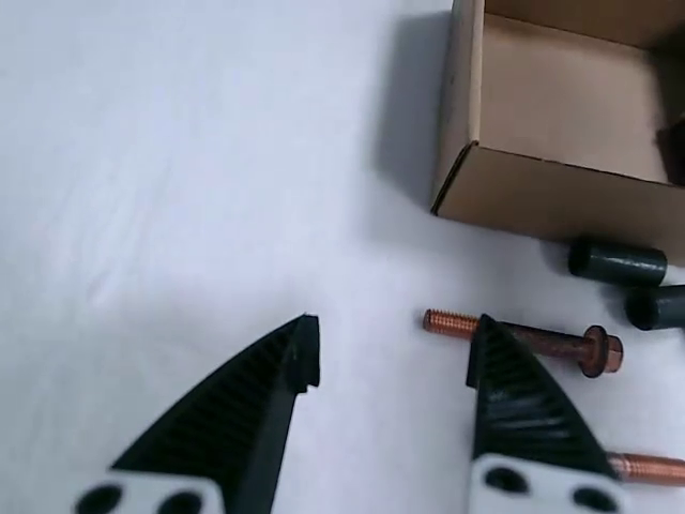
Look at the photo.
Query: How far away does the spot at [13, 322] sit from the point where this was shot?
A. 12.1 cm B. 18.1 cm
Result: B. 18.1 cm
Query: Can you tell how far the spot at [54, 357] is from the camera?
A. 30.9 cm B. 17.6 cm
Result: B. 17.6 cm
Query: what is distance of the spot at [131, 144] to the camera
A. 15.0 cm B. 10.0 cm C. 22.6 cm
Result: C. 22.6 cm
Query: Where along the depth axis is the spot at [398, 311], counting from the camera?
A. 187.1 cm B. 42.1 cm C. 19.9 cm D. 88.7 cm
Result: C. 19.9 cm
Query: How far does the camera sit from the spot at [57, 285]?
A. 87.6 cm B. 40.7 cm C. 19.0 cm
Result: C. 19.0 cm
